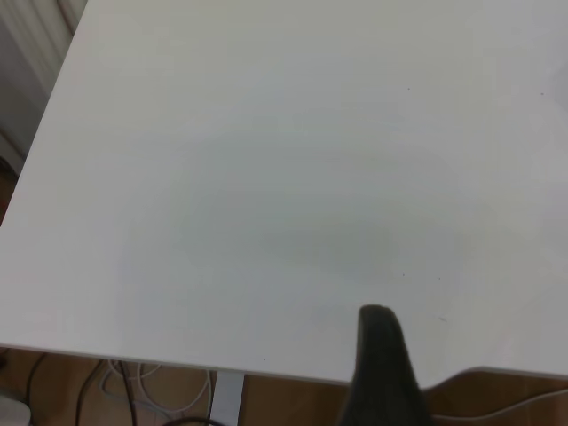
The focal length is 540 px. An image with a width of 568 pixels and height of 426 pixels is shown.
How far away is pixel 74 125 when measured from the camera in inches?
23.26

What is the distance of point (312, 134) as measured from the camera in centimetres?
57.2

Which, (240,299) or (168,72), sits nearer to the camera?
(240,299)

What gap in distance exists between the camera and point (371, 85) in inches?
23.50

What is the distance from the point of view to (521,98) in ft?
1.90

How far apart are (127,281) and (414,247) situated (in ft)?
0.88

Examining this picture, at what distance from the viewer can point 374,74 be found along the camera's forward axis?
604 millimetres

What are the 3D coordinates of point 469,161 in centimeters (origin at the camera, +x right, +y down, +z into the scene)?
(17.9, -5.8, 54.8)

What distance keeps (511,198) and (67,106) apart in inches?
18.72

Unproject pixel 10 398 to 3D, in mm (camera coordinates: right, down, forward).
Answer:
(-671, 430, 1315)

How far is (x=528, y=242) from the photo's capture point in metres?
0.51

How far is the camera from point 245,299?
0.49 metres

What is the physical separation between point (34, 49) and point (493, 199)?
2.660ft

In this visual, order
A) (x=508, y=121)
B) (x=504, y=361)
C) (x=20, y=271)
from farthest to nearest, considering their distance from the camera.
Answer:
(x=508, y=121)
(x=20, y=271)
(x=504, y=361)

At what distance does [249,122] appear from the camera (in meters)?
0.58

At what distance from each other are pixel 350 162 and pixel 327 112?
68 mm

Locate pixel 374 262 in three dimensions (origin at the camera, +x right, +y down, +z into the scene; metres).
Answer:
(0.078, 0.040, 0.504)

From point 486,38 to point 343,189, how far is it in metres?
0.26

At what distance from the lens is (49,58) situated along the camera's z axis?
0.99 meters

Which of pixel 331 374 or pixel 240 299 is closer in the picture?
pixel 331 374

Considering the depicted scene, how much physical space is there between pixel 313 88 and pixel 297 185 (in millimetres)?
124

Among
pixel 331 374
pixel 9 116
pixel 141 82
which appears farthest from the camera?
pixel 9 116

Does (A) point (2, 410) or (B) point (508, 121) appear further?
(A) point (2, 410)
